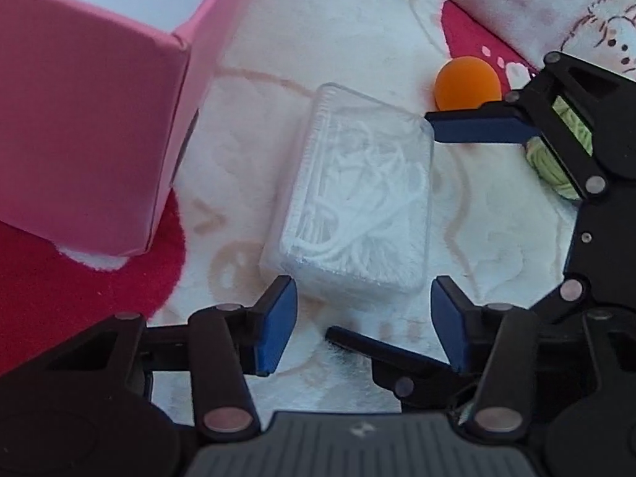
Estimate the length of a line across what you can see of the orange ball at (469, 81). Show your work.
Physical size ≈ 4.0 cm
Edges: (432, 87), (499, 78)
Size in the image = √((499 − 432)² + (87 − 78)²) = 68 px
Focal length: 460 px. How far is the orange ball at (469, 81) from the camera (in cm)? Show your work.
Depth = focal length × physical size / size in the image = 460 × 4.0 / 68 = 27.1 cm
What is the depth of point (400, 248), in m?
0.17
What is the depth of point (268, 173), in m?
0.19
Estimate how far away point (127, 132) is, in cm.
7.6
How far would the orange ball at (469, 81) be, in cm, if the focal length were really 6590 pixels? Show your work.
Depth = focal length × physical size / size in the image = 6590 × 4.0 / 68 = 387.6 cm
